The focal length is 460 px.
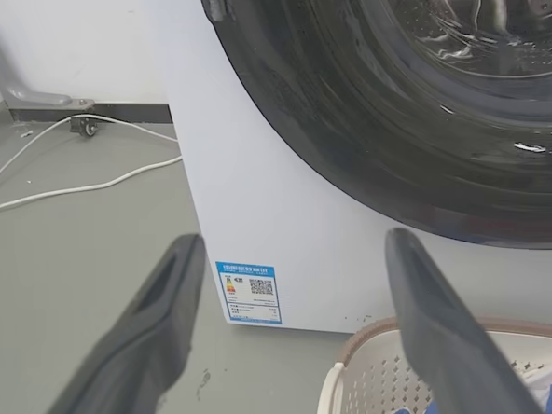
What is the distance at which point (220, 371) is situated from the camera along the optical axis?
1.908 ft

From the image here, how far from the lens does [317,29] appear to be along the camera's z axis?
317 mm

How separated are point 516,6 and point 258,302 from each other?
564 mm

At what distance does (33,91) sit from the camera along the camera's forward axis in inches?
45.04

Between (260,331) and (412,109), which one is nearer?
(412,109)

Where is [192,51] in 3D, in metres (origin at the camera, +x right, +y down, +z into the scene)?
(-0.066, -0.121, 0.367)

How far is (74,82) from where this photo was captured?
1.120 m

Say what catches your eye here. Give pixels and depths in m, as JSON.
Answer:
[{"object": "glossy door", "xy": [301, 78], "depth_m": 0.332}]

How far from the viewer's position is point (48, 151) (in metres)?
1.089

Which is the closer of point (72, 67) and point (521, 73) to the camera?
point (521, 73)

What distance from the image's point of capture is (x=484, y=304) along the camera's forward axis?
48.2 cm

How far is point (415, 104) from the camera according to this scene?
343 mm

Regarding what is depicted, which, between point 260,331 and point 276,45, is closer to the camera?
point 276,45

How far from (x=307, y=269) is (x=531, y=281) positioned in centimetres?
23.5

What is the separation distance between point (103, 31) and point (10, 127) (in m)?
0.368

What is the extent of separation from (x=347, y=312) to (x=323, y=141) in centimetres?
25.8

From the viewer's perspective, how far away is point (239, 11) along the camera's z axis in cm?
30.9

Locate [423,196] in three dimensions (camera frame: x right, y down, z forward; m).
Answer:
(0.120, -0.009, 0.367)
